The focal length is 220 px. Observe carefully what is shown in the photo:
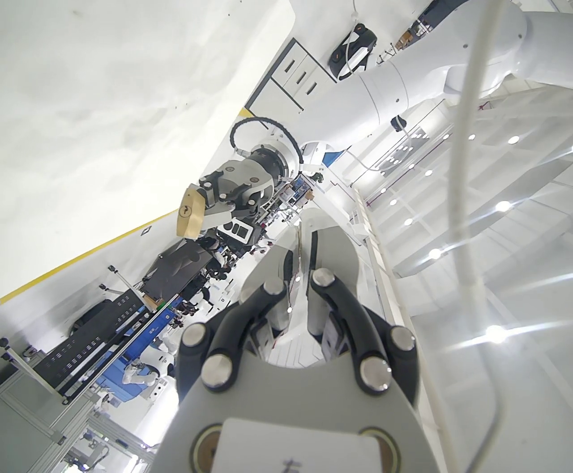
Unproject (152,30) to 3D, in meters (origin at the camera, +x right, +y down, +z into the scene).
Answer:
(-0.167, -0.226, 0.220)

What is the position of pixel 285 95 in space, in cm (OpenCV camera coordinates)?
(-11.8, -139.9, 222.2)

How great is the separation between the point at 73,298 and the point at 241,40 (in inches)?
108.52

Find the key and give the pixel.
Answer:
(300, 240)

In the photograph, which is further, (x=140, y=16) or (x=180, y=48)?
(x=180, y=48)

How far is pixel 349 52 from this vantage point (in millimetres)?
2989

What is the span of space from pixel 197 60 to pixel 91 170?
23.0 cm

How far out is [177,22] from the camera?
239 millimetres

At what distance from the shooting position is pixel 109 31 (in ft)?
0.60

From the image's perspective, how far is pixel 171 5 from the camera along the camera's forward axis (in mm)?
216

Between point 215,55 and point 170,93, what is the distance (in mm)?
100

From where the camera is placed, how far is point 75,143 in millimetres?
238

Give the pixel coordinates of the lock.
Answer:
(191, 214)

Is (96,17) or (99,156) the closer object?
(96,17)

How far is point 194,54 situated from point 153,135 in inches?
5.76

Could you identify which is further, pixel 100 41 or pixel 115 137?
pixel 115 137

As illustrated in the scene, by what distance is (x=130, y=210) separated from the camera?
0.45m

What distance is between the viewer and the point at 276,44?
0.47 metres

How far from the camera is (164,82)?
0.956ft
